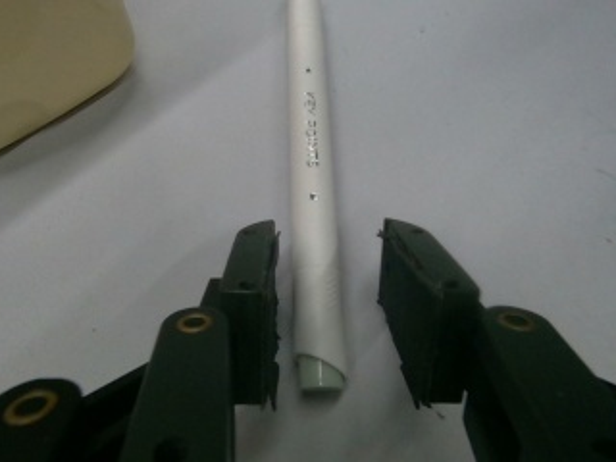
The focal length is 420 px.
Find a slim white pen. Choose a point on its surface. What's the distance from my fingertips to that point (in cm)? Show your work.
Where the fingertips would meet: at (320, 258), depth ≈ 11.4 cm
Slim white pen: at (316, 303), depth ≈ 10.6 cm
Forward = object depth − fingertip depth = 10.6 − 11.4 = -0.8 cm
Right of the fingertips ≈ -0.2 cm
Down from the fingertips ≈ 1.1 cm
Distance = √(forward² + right² + down²) = √((-0.8)² + (-0.2)² + 1.1²) = 1.4 cm
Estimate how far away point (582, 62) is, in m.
0.15
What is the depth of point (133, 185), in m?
0.13
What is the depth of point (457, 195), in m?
0.13
